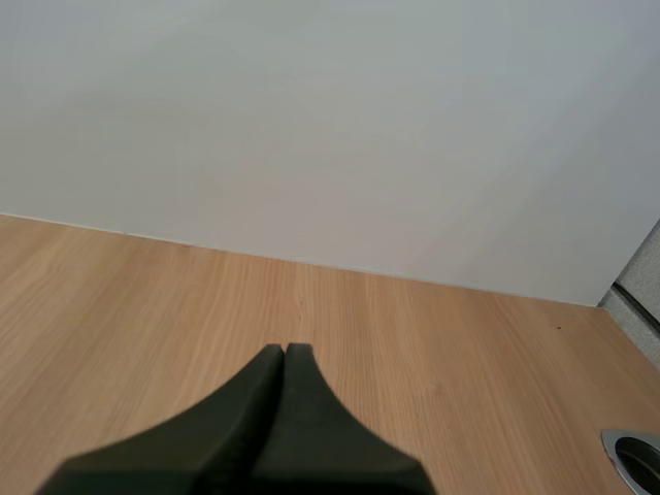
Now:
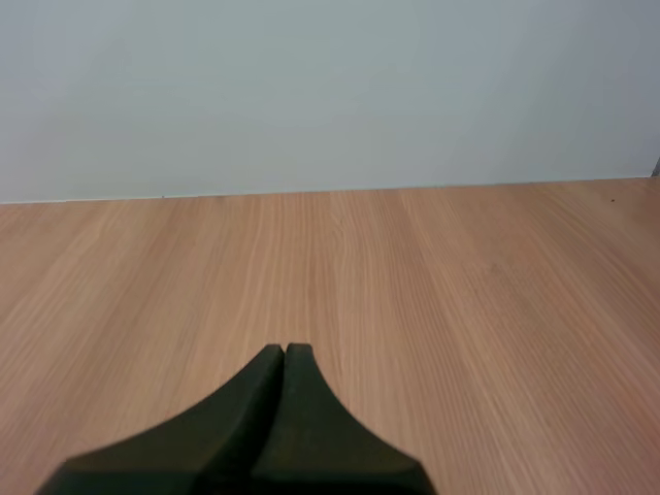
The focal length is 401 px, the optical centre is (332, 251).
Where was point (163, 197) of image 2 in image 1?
[125, 232]
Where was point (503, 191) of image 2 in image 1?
[462, 296]
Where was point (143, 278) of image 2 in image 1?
[83, 336]
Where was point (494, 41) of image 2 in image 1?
[481, 163]
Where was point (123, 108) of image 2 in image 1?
[101, 141]
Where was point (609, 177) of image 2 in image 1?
[560, 300]
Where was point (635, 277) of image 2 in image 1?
[563, 423]
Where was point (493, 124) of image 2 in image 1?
[465, 233]
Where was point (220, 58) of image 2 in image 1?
[214, 117]
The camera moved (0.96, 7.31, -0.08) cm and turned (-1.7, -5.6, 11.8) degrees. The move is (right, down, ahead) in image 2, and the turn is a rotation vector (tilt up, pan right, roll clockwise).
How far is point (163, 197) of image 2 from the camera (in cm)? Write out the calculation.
Match in image 1: (125, 232)
Lens distortion: small
Corrected for the turn = (125, 232) rotated by (1.7, 5.6, -11.8) degrees = (171, 258)
Disparity in y = 258 - 197 = 61 px
Pixels from centre = 258 - 251 = 7 px
Depth = (focal length * move down - pixels from centre * move ahead) / disparity = (401 * 7.31 - 7 * (-0.08)) / 61 = (2931.31 - (-0.56)) / 61 = 2931.87 / 61 = 48.1 cm
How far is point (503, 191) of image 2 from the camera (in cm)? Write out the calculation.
Match in image 1: (462, 296)
Lens distortion: small
Corrected for the turn = (462, 296) rotated by (1.7, 5.6, -11.8) degrees = (512, 253)
Disparity in y = 253 - 191 = 62 px
Pixels from centre = 253 - 251 = 2 px
Depth = (focal length * move down - pixels from centre * move ahead) / disparity = (401 * 7.31 - 2 * (-0.08)) / 62 = (2931.31 - (-0.16)) / 62 = 2931.47 / 62 = 47.3 cm
